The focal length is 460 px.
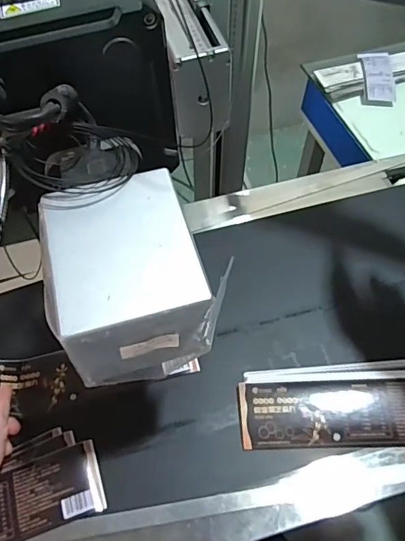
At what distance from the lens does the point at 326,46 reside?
1.28 m

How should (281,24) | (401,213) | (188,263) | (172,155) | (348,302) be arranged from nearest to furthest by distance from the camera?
(188,263), (172,155), (348,302), (401,213), (281,24)

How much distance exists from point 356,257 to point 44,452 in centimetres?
42.4

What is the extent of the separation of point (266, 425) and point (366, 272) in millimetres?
226

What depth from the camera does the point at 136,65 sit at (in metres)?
0.34

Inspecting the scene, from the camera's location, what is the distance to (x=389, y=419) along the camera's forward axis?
49.2cm

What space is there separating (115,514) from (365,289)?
36.7cm

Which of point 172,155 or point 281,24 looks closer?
point 172,155

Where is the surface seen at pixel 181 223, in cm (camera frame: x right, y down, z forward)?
(-1.5, -3.3, 31.3)

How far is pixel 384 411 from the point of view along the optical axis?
49.4 cm

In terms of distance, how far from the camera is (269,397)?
1.650 feet

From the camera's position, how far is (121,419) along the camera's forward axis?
0.51 m

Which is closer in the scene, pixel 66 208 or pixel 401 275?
pixel 66 208

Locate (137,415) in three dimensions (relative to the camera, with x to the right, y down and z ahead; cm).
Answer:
(-7.1, 15.3, 50.6)

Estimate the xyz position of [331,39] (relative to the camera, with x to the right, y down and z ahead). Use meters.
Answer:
(0.372, -0.664, 1.270)

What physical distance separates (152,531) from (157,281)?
0.954 ft

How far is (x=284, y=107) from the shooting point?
144.0 centimetres

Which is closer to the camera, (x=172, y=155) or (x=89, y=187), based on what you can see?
(x=89, y=187)

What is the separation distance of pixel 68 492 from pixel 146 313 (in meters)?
0.28

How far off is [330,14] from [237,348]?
1.10 metres

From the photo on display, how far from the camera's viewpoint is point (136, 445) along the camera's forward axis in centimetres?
49.2

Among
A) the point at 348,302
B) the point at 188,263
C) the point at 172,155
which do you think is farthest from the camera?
the point at 348,302

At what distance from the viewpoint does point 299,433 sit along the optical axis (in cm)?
48.8
